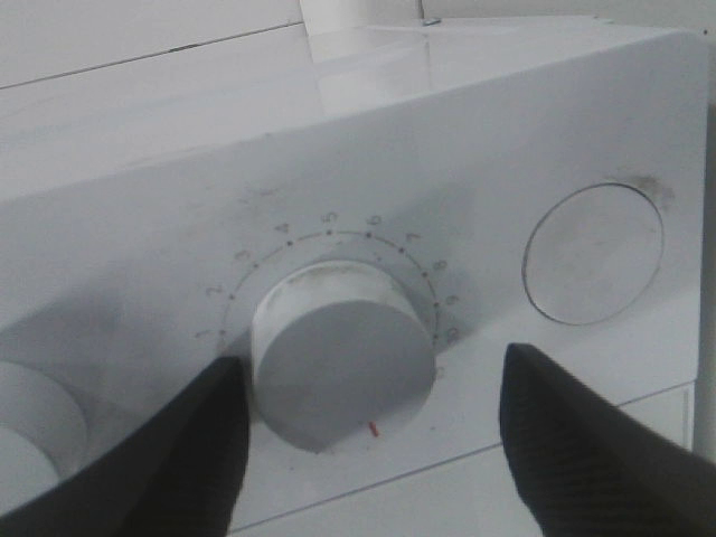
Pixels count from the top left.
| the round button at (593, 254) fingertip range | 0.062 m |
